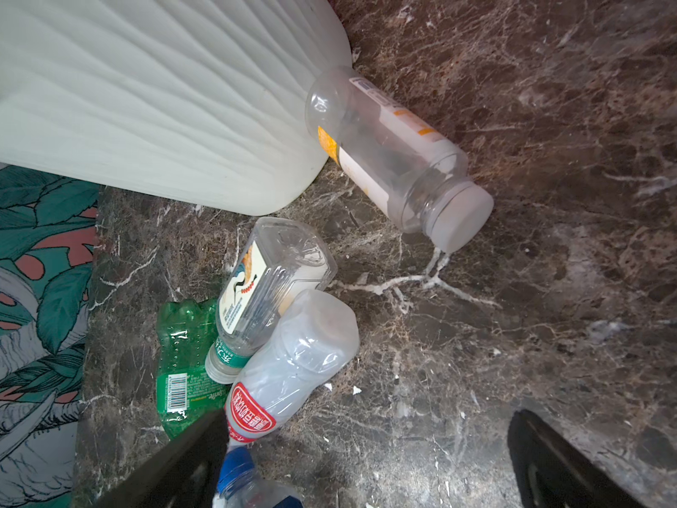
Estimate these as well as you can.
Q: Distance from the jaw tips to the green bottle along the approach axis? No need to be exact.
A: Roughly 13 cm.
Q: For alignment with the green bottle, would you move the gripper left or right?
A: My answer: left.
